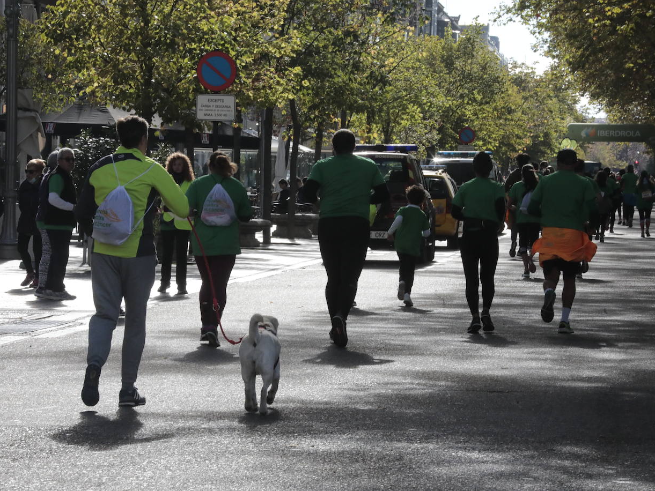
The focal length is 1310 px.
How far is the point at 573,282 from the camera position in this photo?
1208 centimetres

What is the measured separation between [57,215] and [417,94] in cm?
3724

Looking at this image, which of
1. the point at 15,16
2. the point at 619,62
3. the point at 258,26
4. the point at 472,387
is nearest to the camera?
the point at 472,387

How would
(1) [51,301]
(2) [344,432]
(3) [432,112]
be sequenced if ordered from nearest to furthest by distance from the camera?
(2) [344,432]
(1) [51,301]
(3) [432,112]

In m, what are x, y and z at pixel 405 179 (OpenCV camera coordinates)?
(1.36, -1.14, 22.75)

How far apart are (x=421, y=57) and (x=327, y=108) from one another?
65.5 feet

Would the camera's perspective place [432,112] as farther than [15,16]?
Yes

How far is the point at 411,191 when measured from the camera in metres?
14.9

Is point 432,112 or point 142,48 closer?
point 142,48

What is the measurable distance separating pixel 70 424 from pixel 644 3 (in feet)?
54.0

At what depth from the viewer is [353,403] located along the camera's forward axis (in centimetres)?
767

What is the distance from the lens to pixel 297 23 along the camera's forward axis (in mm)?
31901

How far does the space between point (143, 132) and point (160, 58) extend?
49.0 feet

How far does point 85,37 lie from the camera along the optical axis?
23.3 metres

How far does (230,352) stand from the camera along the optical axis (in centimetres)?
1014

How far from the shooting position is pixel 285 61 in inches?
1191

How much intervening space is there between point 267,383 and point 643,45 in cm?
2385

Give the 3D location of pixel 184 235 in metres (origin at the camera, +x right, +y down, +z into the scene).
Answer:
(-1.70, -0.12, 15.59)

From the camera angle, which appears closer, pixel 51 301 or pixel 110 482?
pixel 110 482

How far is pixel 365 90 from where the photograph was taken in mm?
35792

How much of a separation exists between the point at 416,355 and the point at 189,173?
5426 millimetres

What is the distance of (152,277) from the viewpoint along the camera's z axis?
25.1ft

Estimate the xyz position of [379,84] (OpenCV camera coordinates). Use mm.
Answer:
(1671, -5177, 42173)
